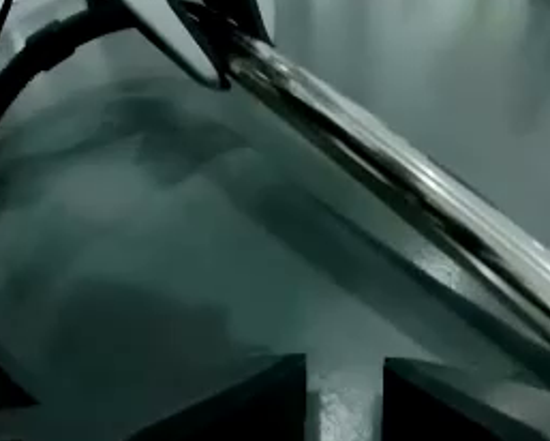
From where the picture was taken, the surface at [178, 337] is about 18.5 centimetres away.
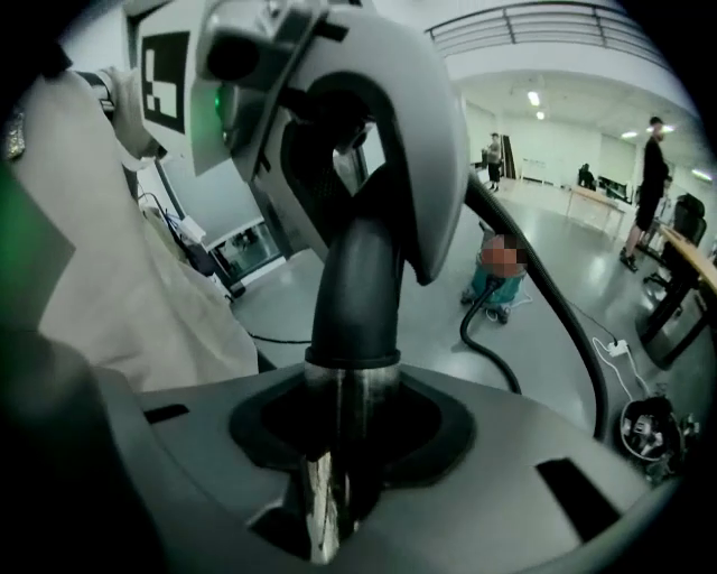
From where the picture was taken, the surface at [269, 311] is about 160.1 centimetres away.
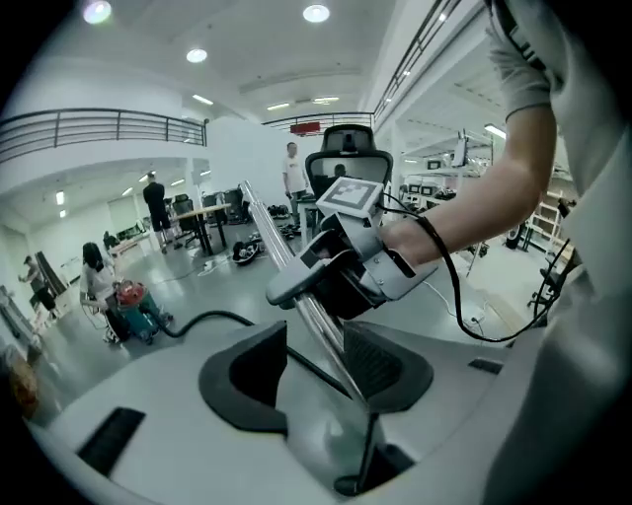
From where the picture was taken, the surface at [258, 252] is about 219.6 centimetres away.
